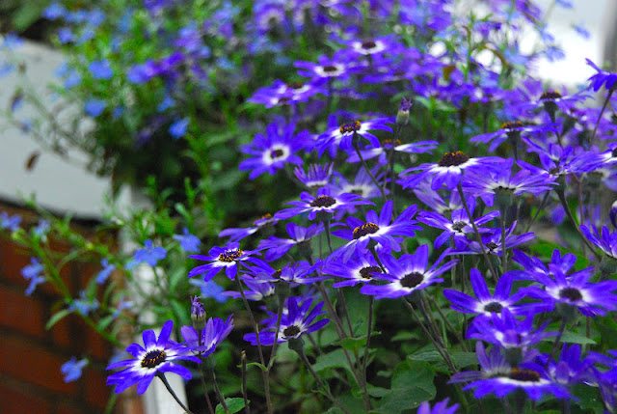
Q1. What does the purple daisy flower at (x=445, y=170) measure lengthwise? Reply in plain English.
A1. At full length, the purple daisy flower at (x=445, y=170) measures close to 5.5 centimetres.

